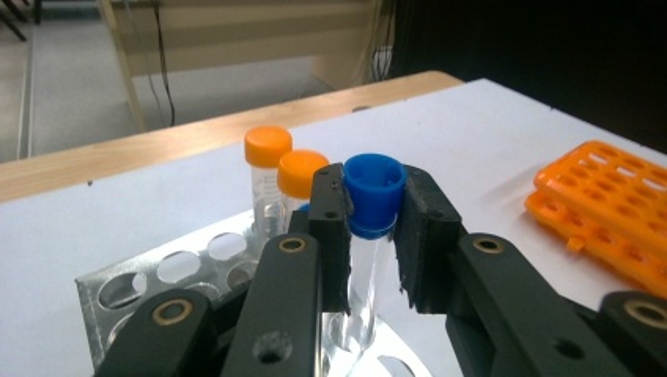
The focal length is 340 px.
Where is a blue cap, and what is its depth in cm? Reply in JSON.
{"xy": [373, 173], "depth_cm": 11.3}
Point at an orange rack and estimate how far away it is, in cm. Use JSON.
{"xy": [598, 200], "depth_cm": 27.5}
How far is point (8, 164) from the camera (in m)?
0.346
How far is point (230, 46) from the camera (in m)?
1.459
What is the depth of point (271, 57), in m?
1.593
